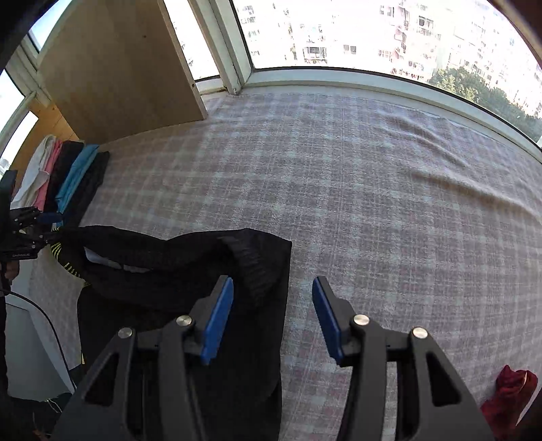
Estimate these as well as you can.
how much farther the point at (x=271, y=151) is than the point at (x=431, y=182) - 6.4 cm.
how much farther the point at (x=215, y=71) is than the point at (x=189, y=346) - 28.4 cm.
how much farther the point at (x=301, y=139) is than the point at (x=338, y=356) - 17.8 cm.
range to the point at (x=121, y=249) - 20.1 cm.
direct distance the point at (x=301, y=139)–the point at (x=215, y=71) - 29.9 cm.
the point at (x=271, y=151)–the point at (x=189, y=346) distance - 22.6 cm.
